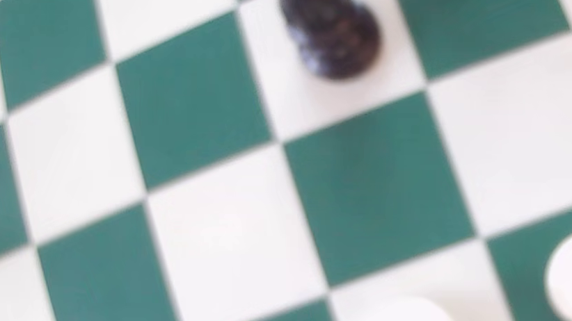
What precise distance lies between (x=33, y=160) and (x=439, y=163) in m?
0.110

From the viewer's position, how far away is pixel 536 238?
0.611ft

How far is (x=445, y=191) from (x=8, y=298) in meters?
0.123

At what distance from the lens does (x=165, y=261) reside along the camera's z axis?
0.690 feet

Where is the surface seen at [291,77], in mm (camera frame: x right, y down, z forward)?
(1, -20, 208)

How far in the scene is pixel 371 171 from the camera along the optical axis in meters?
0.199

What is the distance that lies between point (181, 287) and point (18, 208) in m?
0.055

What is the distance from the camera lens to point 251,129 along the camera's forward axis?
8.21 inches

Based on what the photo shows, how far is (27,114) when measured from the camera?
22.8 centimetres

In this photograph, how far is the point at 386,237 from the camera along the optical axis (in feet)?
0.642

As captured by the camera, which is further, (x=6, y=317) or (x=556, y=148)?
(x=6, y=317)

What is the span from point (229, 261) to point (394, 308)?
1.71 inches

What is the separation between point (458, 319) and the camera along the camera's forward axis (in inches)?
7.41

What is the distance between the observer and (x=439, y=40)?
19.9cm

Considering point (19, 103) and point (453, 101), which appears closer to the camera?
point (453, 101)

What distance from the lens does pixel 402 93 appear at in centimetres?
19.9

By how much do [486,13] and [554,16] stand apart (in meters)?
0.016

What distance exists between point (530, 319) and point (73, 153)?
0.407 ft

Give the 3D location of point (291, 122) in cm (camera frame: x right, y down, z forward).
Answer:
(0.1, -0.9, 20.6)

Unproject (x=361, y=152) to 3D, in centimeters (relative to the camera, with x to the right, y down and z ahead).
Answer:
(1.8, -0.2, 20.0)
